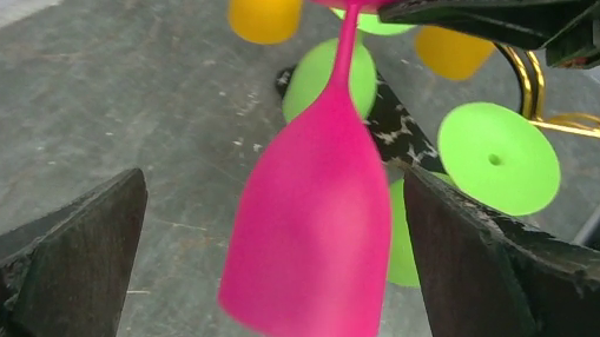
**Which direction, left or right, aligns the end effector with the stem at <341, 68>?**
right

**After a 5 inches push forward along its pointing axis, is the end effector still shy of the stem at <341, 68>? Write 1 for yes and 0 for no.**
0

